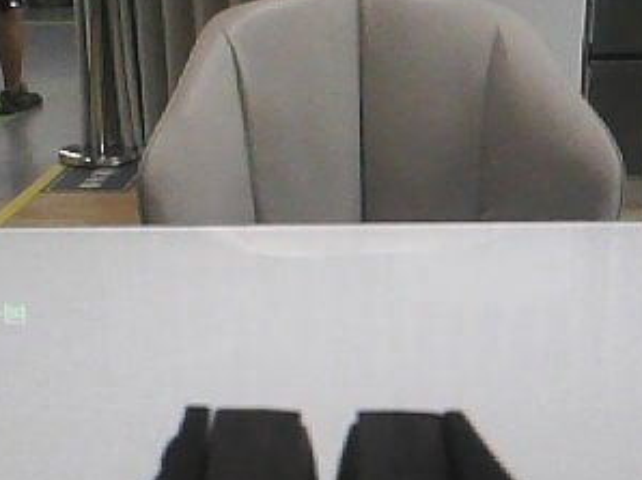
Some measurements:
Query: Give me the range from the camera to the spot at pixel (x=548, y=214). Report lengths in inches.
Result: 42.5 inches
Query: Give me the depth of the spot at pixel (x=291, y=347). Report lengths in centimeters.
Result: 65.2 centimeters
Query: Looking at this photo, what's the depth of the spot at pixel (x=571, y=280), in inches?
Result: 29.5 inches
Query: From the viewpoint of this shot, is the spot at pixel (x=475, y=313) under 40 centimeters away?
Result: no
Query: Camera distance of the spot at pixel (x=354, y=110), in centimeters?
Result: 116.1 centimeters
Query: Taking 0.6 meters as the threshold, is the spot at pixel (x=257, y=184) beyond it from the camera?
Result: yes
